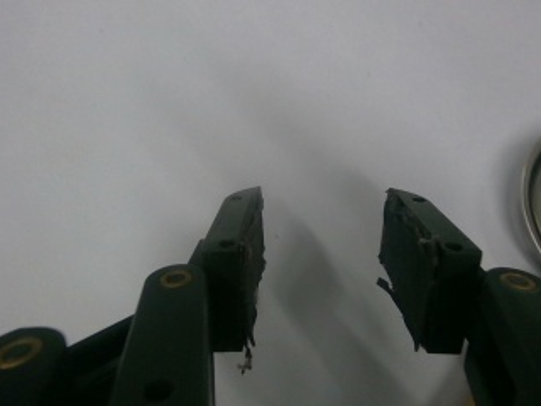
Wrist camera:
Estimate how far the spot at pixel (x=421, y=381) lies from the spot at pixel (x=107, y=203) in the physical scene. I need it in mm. 125 mm.
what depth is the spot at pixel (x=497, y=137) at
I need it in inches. 5.8 in.
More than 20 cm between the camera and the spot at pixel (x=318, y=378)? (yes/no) No.
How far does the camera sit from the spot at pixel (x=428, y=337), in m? 0.074 m.
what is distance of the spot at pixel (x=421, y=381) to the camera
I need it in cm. 12.0 cm.
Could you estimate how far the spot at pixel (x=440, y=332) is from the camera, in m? 0.073 m.
